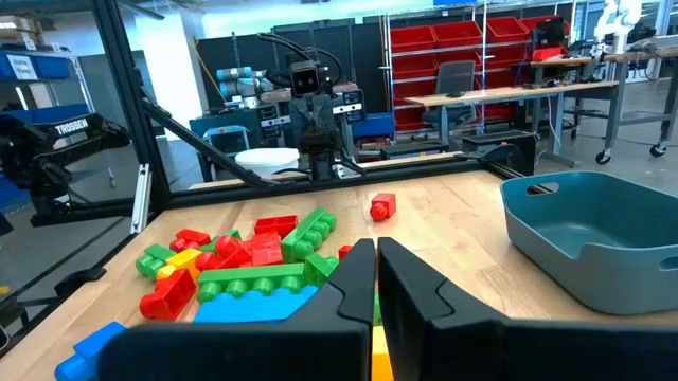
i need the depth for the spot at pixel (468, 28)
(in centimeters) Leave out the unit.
400.0

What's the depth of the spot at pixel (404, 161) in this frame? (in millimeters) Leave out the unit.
872

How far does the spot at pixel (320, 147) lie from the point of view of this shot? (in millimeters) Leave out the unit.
744

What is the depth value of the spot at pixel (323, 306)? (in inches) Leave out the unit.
2.5

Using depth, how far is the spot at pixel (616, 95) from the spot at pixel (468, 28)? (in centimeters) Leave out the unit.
170.7

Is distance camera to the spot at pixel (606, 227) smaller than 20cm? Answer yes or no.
No

